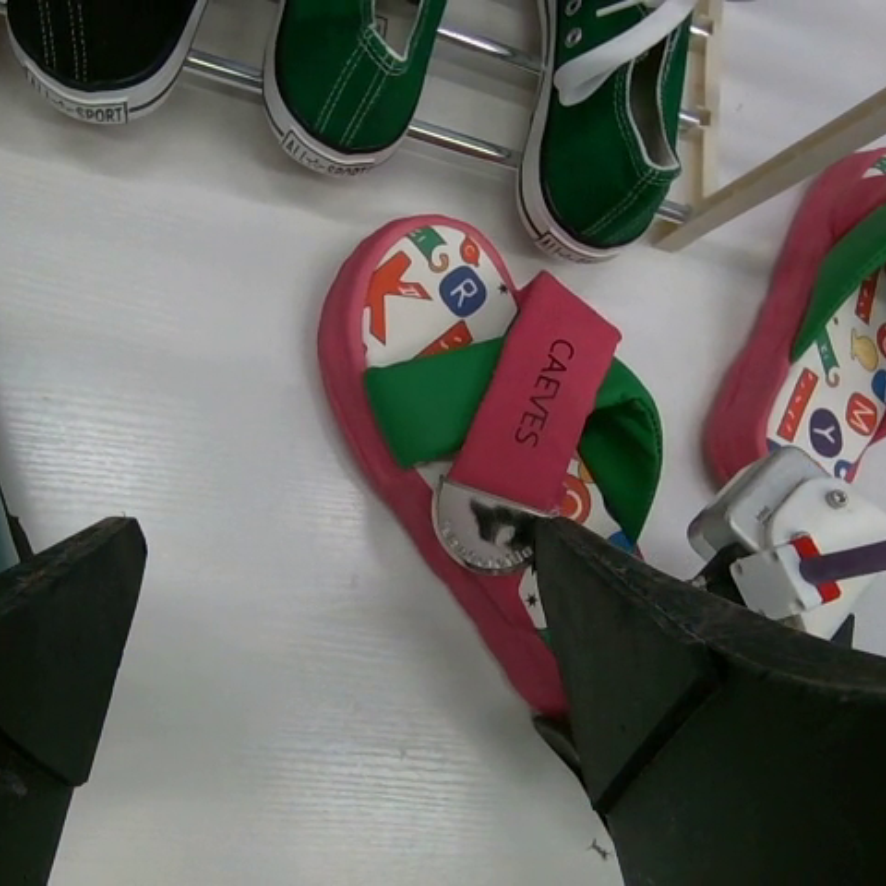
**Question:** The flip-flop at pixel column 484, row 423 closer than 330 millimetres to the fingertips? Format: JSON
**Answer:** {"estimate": true}

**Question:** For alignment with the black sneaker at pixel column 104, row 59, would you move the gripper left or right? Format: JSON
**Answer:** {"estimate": "left"}

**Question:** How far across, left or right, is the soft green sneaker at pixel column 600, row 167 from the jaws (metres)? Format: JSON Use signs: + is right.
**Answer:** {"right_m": 0.108}

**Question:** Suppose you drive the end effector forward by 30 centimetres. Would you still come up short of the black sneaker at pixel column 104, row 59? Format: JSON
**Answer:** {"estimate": false}

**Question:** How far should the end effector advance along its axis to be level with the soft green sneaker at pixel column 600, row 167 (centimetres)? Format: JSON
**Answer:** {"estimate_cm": 20.9}

